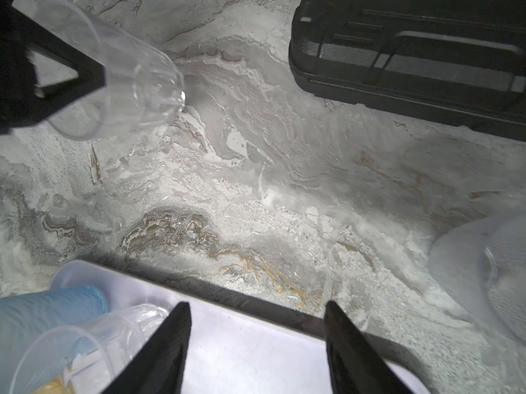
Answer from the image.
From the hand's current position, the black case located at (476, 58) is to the right.
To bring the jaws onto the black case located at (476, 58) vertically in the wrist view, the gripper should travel 91 millimetres up.
